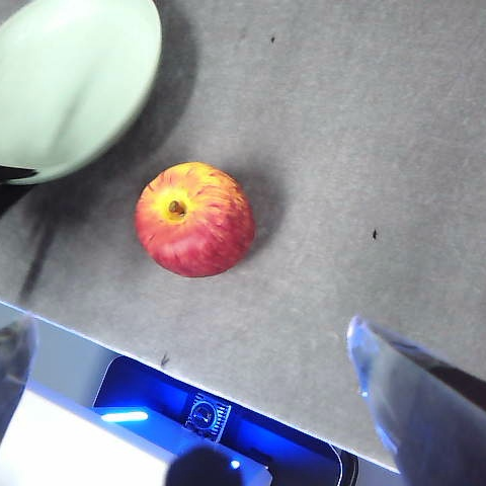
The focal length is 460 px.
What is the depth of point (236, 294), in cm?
31.0
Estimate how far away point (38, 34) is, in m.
0.419
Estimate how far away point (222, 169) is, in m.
0.334
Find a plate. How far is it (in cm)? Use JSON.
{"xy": [56, 87], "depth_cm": 40.7}
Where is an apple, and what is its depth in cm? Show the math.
Position in the image: (194, 219)
Endpoints: (168, 169), (220, 273)
Apparent size = sqrt((220 - 168)^2 + (273 - 169)^2) = 116 px
True size ≈ 7.0 cm
Depth = focal length * true size / apparent size = 460 * 7.0 / 116 = 27.8 cm
